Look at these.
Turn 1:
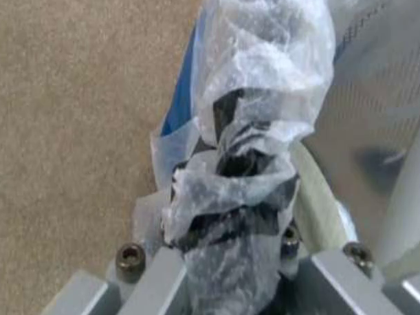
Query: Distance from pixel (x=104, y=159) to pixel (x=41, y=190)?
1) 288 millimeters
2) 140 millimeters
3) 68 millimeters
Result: 3) 68 millimeters
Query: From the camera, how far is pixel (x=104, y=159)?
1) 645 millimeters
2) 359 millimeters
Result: 2) 359 millimeters
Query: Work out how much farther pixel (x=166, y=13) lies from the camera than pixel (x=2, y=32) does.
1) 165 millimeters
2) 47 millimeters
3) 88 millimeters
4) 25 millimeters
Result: 3) 88 millimeters
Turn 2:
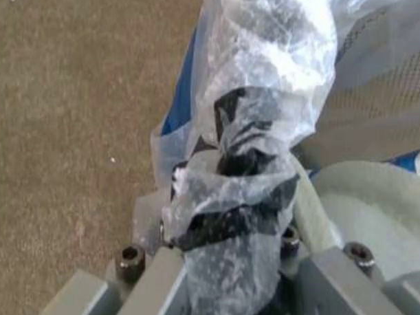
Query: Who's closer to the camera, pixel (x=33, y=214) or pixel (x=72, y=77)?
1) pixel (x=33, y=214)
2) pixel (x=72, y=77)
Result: 1) pixel (x=33, y=214)
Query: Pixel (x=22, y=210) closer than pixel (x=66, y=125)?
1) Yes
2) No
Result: 1) Yes
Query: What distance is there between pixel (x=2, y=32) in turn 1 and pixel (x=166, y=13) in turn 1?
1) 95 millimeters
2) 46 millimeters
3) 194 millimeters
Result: 3) 194 millimeters
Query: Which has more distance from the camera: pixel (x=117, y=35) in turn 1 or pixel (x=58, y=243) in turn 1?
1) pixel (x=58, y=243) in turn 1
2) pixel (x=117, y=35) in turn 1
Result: 2) pixel (x=117, y=35) in turn 1
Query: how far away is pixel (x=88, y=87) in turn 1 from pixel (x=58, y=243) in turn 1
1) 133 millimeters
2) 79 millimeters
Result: 1) 133 millimeters
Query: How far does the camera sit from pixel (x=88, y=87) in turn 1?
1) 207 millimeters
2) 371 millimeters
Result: 2) 371 millimeters
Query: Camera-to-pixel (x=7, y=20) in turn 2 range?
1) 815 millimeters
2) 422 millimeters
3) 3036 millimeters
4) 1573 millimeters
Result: 2) 422 millimeters
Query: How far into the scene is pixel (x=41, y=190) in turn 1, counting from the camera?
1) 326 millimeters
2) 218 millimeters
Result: 1) 326 millimeters
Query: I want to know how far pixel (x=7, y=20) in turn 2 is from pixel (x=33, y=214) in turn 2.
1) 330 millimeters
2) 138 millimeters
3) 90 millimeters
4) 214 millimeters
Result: 4) 214 millimeters
